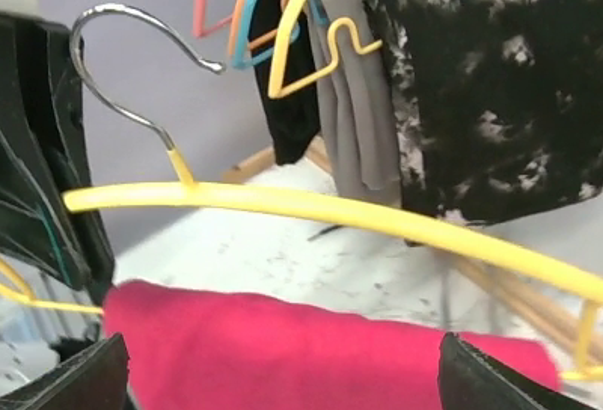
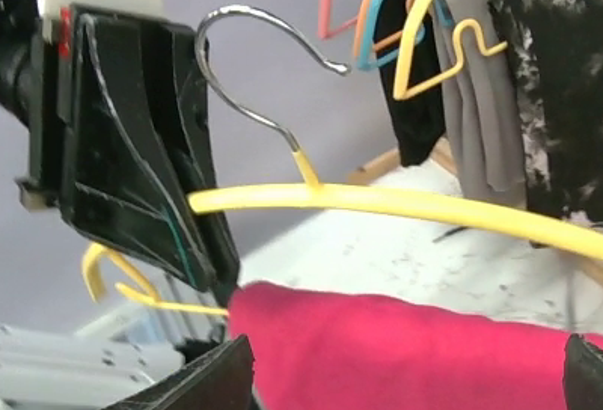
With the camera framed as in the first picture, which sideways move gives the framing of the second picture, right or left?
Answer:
left
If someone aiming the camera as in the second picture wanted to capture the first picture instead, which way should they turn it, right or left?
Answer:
right
